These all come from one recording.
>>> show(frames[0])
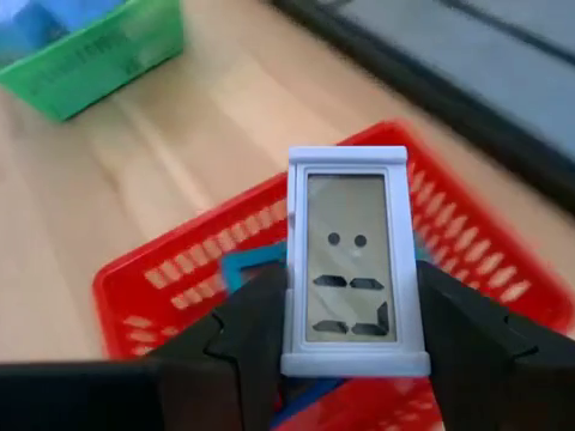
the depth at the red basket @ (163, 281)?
0.181 m
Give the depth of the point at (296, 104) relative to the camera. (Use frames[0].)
0.279 m
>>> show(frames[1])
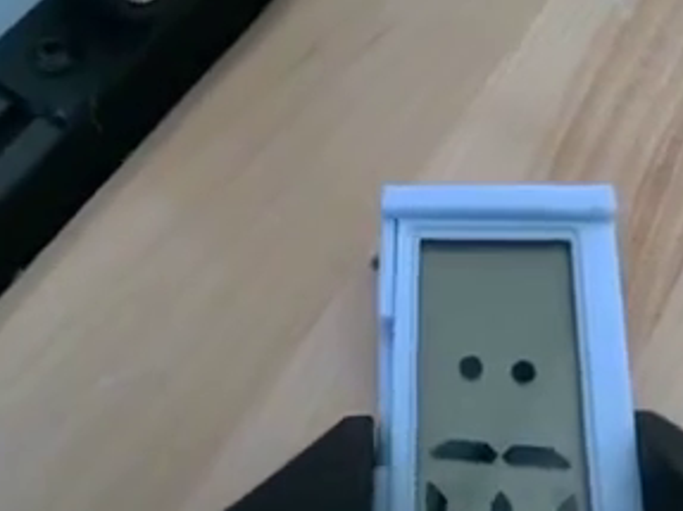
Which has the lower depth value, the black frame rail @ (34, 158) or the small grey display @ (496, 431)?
The small grey display
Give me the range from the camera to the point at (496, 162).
0.127 m
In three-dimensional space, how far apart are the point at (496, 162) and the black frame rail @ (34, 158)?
0.074 m
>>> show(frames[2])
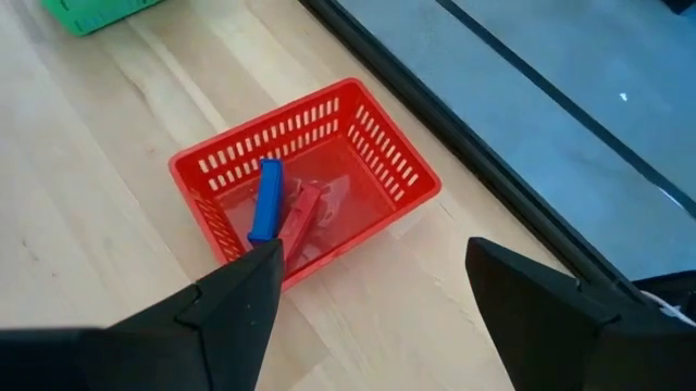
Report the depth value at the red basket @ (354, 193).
0.294 m
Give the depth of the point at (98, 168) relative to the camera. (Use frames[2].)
0.277 m
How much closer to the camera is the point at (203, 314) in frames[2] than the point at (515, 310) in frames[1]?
0.044 m
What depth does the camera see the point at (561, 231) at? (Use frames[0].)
0.194 m
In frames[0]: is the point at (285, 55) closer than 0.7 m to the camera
Yes
